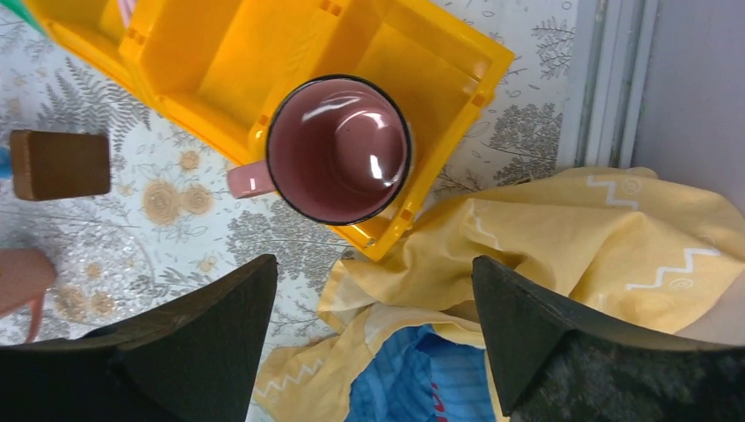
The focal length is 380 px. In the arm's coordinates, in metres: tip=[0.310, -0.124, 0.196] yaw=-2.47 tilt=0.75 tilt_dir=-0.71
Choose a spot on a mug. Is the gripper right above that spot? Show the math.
Mug: pixel (335, 167)
Spot straight below the gripper: (406, 218)
Error right in the picture ≈ -0.067 m
Error up in the picture ≈ 0.035 m
Picture right, in the arm's axes = (cos(yaw), sin(yaw)) = (cos(-2.47), sin(-2.47)) = (-0.783, -0.622)
Picture up, in the arm's axes = (-sin(yaw), cos(yaw)) = (0.622, -0.783)
Move = error right × picture right + error up × picture up = -0.067 × (-0.783, -0.622) + 0.035 × (0.622, -0.783) = (0.074, 0.014) m
New position = tip + move = (0.310, -0.124) + (0.074, 0.014) = (0.384, -0.110) m
Distance to move = √(0.074² + 0.014²) = 0.075 m
Lined up (within 0.02 m)? 0.075 ≥ 0.02, so no
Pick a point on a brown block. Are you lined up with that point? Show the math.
Brown block: pixel (61, 164)
Spot straight below the gripper: (406, 218)
Error right in the picture ≈ -0.313 m
Error up in the picture ≈ 0.039 m
Picture right, in the arm's axes = (cos(yaw), sin(yaw)) = (cos(-2.47), sin(-2.47)) = (-0.783, -0.622)
Picture up, in the arm's axes = (-sin(yaw), cos(yaw)) = (0.622, -0.783)
Move = error right × picture right + error up × picture up = -0.313 × (-0.783, -0.622) + 0.039 × (0.622, -0.783) = (0.269, 0.164) m
New position = tip + move = (0.310, -0.124) + (0.269, 0.164) = (0.579, 0.040) m
Distance to move = √(0.269² + 0.164²) = 0.315 m
Lined up (within 0.02 m)? 0.315 ≥ 0.02, so no
